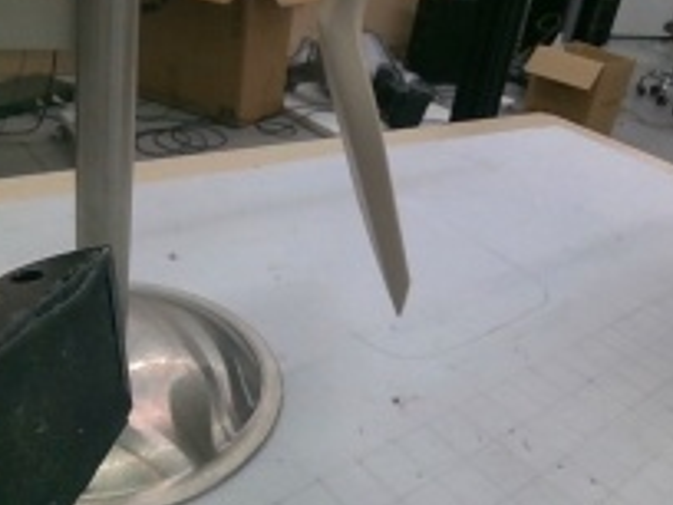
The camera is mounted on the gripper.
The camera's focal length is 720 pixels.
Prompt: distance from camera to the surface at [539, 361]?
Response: 36.8 cm.

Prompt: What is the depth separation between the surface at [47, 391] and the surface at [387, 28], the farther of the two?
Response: 335.1 cm.

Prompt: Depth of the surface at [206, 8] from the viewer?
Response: 233.2 cm.

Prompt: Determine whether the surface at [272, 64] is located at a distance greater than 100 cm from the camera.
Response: Yes.

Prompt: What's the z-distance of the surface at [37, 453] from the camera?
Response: 7.3 cm.

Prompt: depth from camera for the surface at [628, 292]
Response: 45.3 cm.

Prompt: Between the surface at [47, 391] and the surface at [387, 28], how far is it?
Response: 353.7 cm.

